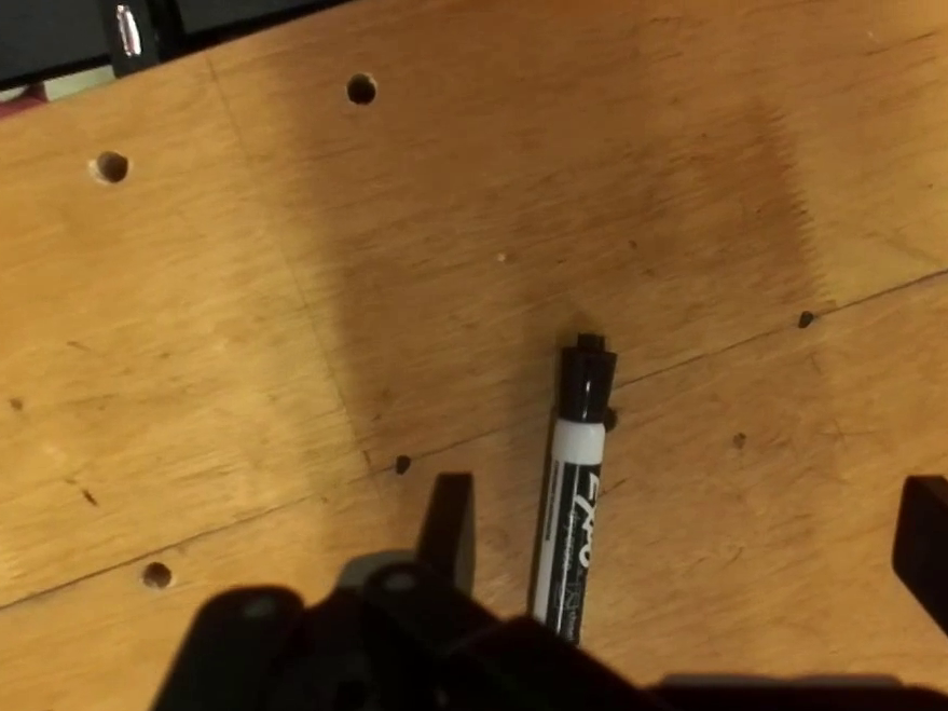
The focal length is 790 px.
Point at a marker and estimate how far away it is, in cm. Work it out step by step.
Pixel: (576, 495)
Opposite edges: (545, 484), (598, 491)
Span in pixels = √((598 - 545)² + (491 - 484)²) = 53 px
Real span ≈ 1.8 cm
Depth = focal length × real span / span in pixels = 790 × 1.8 / 53 = 26.8 cm
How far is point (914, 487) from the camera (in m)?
0.155
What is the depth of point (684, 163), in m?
0.262
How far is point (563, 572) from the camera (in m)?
0.261
